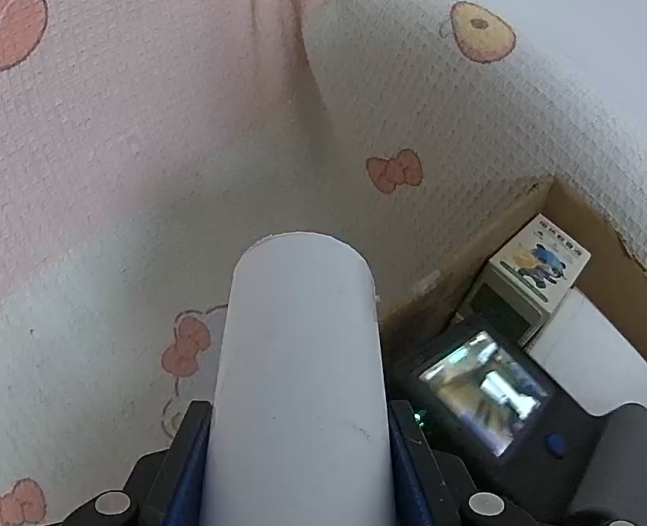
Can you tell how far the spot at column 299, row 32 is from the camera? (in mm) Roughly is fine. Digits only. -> 396
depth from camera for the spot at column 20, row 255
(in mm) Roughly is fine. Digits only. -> 326
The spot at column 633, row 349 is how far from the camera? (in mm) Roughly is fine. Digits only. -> 263
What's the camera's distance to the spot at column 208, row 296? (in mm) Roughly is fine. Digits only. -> 384
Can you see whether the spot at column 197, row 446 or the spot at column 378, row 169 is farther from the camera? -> spot at column 378, row 169
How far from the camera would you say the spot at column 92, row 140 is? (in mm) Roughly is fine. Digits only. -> 347
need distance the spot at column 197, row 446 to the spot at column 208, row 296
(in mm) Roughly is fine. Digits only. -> 296
